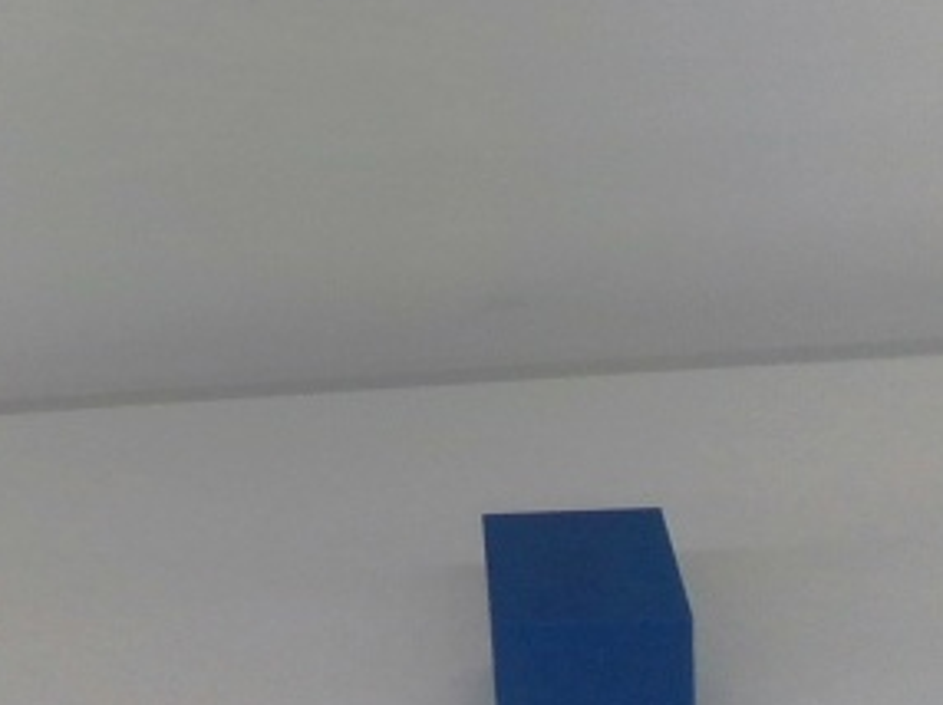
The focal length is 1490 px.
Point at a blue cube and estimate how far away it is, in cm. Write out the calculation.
Position in the image: (581, 574)
Endpoints: (492, 636), (690, 628)
Size in the image = √((690 − 492)² + (636 − 628)²) = 198 px
Actual size ≈ 4.7 cm
Depth = focal length × actual size / size in the image = 1490 × 4.7 / 198 = 35.4 cm
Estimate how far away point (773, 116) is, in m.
0.598
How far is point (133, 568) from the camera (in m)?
0.487
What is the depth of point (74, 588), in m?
0.478
